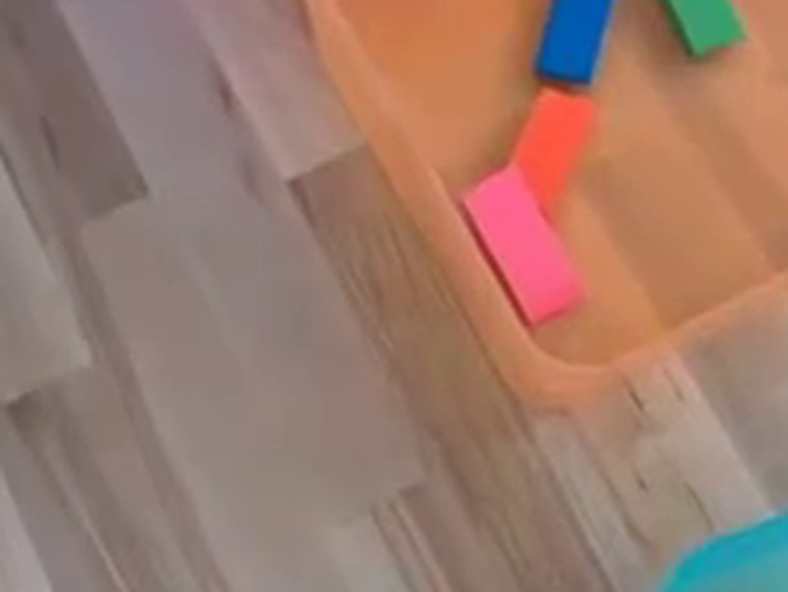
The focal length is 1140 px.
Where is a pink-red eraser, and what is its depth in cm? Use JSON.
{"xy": [502, 204], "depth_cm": 38.5}
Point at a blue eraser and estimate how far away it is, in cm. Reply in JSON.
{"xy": [579, 22], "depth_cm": 40.6}
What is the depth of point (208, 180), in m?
0.409
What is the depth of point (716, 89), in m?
0.406
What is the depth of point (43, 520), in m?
0.382
